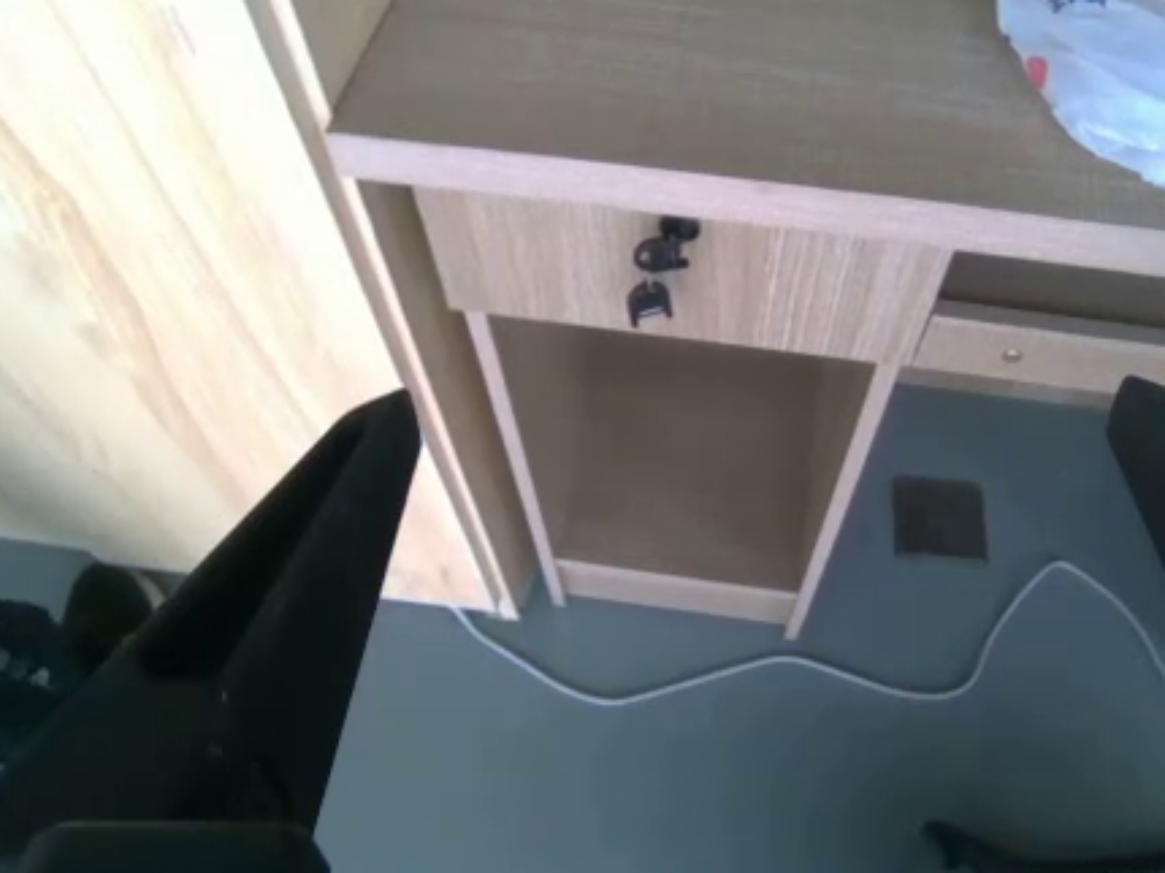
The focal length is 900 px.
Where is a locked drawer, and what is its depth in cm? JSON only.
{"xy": [770, 288], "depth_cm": 49.2}
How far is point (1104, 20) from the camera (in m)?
0.418
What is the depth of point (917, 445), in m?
1.152
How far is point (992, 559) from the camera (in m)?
1.078
